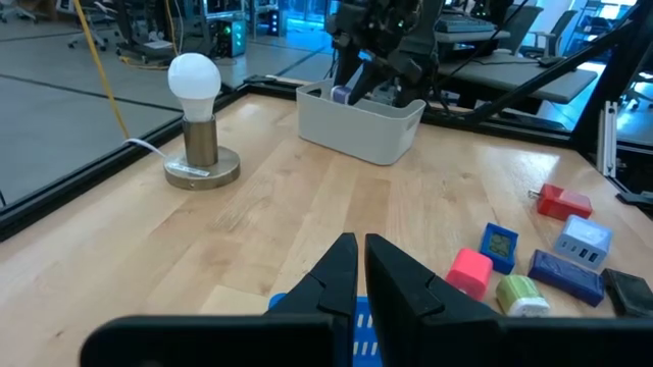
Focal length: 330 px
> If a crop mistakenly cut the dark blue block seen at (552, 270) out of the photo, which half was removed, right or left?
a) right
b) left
a
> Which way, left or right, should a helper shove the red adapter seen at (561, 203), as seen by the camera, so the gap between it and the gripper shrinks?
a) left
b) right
a
